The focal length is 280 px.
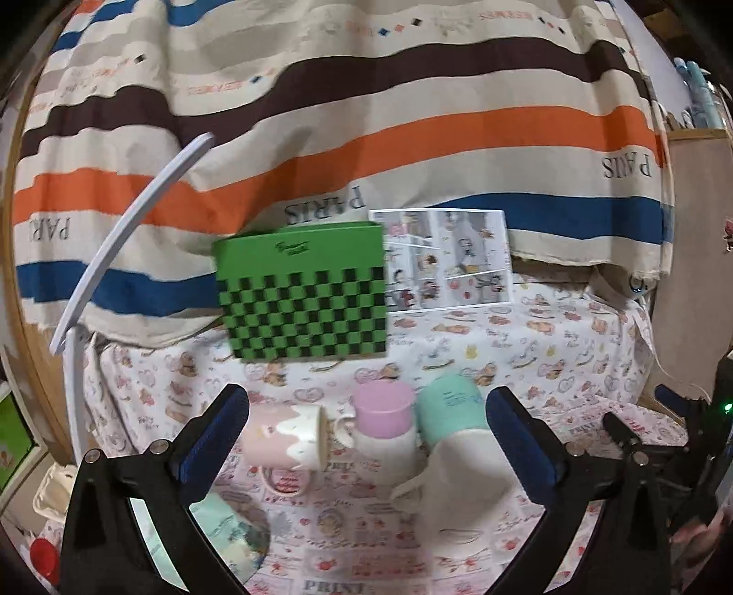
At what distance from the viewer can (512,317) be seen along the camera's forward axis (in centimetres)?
36.1

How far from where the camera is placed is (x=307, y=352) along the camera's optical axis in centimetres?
29.4

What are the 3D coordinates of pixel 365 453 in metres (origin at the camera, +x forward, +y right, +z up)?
(0.274, 0.001, -0.159)

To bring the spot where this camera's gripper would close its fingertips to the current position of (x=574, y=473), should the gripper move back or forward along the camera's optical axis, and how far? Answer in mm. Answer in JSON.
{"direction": "back", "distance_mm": 79}

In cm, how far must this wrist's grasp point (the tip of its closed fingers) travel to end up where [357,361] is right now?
18.8

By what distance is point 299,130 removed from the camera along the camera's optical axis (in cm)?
27.8

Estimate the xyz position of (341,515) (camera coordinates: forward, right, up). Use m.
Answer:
(0.235, -0.024, -0.220)

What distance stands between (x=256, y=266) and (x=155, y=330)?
0.202 meters

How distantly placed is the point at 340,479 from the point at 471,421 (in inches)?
6.48

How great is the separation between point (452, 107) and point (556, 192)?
0.203m

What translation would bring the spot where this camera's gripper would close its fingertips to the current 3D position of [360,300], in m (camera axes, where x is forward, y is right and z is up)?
(0.148, -0.004, 0.040)

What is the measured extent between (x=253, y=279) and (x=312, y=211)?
16.7 centimetres

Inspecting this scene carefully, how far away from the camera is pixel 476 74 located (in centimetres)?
30.6

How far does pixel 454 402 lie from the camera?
29.2 cm

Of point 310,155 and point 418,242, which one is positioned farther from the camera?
point 418,242

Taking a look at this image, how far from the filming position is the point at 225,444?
0.083 metres

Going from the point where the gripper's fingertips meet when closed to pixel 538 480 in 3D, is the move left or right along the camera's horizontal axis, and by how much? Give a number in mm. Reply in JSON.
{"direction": "right", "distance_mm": 52}

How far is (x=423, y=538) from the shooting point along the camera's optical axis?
19.0 centimetres

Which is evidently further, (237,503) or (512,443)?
(237,503)

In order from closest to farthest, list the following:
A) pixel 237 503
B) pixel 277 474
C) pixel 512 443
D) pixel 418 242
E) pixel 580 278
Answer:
pixel 512 443 < pixel 237 503 < pixel 277 474 < pixel 418 242 < pixel 580 278

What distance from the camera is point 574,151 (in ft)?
0.925

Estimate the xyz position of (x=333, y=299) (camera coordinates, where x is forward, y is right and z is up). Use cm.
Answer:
(27.6, -3.1, 0.6)

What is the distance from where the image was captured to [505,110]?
316 mm

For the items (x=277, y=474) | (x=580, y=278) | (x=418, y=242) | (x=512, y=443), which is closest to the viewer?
(x=512, y=443)

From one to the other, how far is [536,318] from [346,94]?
40.8cm

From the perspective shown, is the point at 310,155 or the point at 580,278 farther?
the point at 580,278

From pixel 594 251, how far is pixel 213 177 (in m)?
0.565
